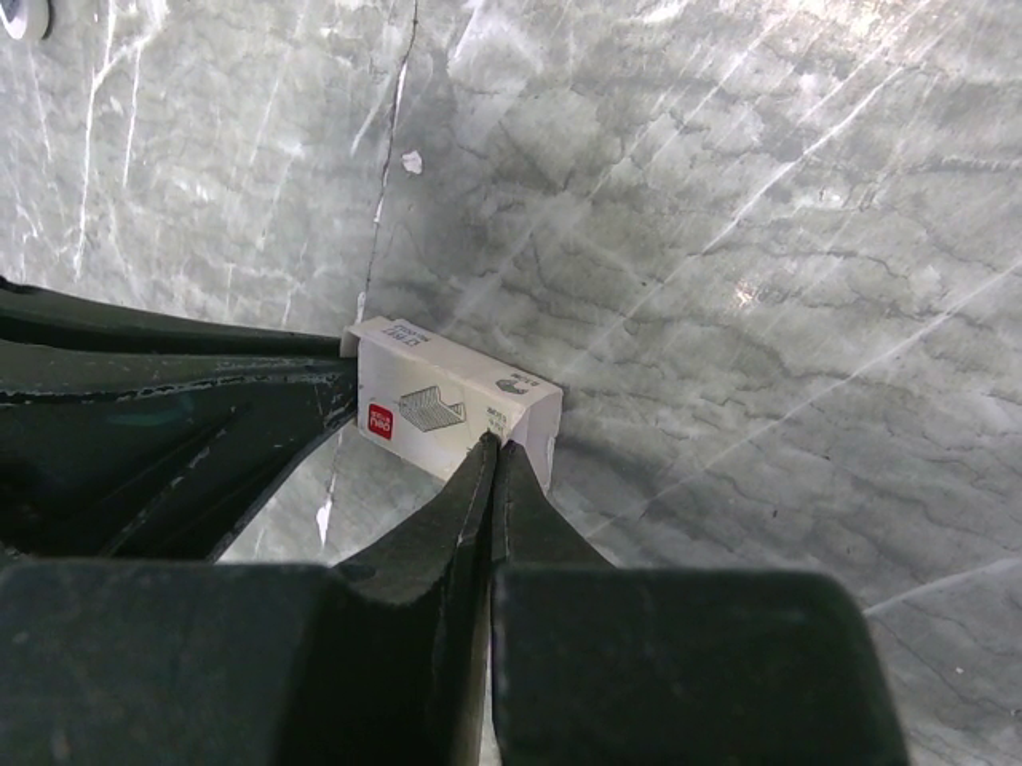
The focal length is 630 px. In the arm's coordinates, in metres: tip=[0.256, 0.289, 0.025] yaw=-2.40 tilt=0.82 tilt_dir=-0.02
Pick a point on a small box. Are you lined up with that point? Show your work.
Small box: at (435, 394)
Going straight down, the gripper lands at: (532, 439)
Gap right in the picture ≈ -0.018 m
Gap up in the picture ≈ 0.013 m
Picture right, in the arm's axes = (cos(yaw), sin(yaw)) = (cos(-2.40), sin(-2.40)) = (-0.737, -0.675)
Picture up, in the arm's axes = (-sin(yaw), cos(yaw)) = (0.675, -0.737)
Move = gap right · picture right + gap up · picture up = -0.018 · (-0.737, -0.675) + 0.013 · (0.675, -0.737) = (0.022, 0.003) m
Target = tip + move = (0.256, 0.289) + (0.022, 0.003) = (0.278, 0.292) m
Length of the move = √(0.022² + 0.003²) = 0.022 m
Lined up (within 0.02 m)? 0.022 ≥ 0.02, so no
